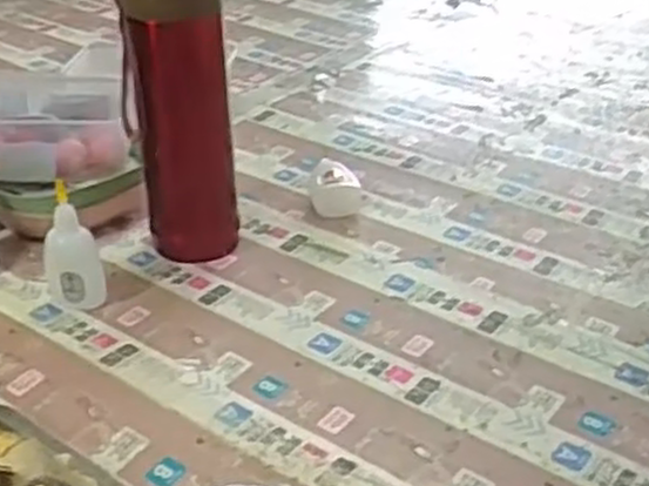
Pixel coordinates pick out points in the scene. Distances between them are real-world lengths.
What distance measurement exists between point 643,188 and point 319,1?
2.083ft

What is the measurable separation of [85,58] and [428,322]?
521 mm

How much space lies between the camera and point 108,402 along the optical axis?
0.603 metres

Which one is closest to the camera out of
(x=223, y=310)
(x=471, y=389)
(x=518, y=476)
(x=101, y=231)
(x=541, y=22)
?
(x=518, y=476)

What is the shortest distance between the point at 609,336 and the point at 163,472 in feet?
1.070

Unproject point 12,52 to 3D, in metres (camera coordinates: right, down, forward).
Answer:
(-0.389, -0.238, 1.149)

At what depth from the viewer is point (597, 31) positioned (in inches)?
48.11

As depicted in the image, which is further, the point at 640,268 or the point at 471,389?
the point at 640,268

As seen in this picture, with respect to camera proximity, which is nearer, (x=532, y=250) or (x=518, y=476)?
(x=518, y=476)

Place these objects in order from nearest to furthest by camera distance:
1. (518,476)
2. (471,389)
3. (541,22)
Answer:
(518,476), (471,389), (541,22)

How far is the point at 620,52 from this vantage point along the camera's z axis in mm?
1150

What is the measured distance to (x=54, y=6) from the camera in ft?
4.310

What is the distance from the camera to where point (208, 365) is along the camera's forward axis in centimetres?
63.4

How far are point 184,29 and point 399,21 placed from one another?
0.629 meters

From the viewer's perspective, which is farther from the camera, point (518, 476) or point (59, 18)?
point (59, 18)

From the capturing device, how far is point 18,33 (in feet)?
4.046

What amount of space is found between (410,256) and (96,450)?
30.1 centimetres

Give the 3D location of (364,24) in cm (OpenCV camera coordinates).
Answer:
(5.4, -29.7, 123.3)

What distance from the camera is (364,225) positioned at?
0.792 m

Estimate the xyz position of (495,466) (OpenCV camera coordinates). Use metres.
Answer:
(0.103, 0.134, 0.548)

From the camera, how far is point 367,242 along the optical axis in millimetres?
767

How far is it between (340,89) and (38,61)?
0.381 meters

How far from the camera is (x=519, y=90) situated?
3.435 feet
